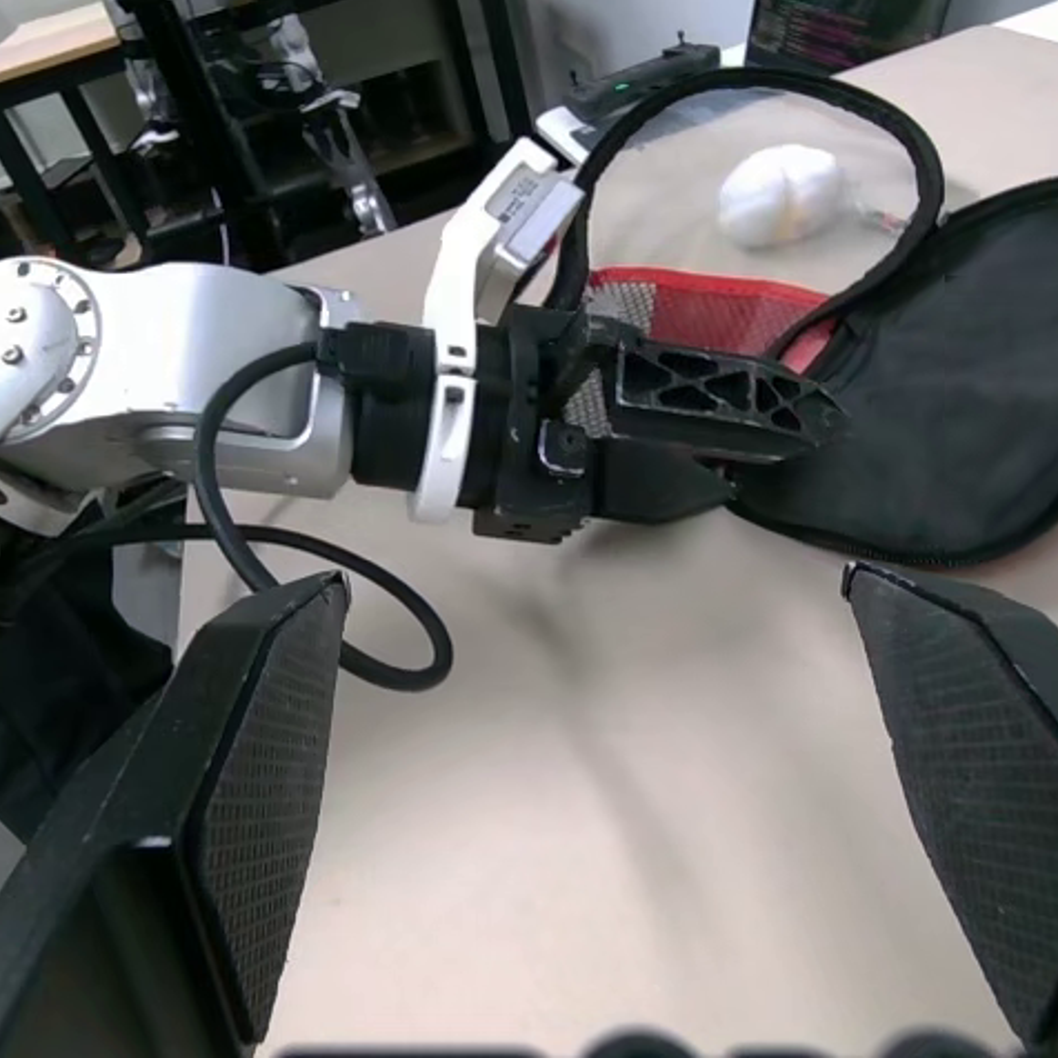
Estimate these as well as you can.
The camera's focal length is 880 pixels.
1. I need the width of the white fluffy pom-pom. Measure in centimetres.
5.8 centimeters
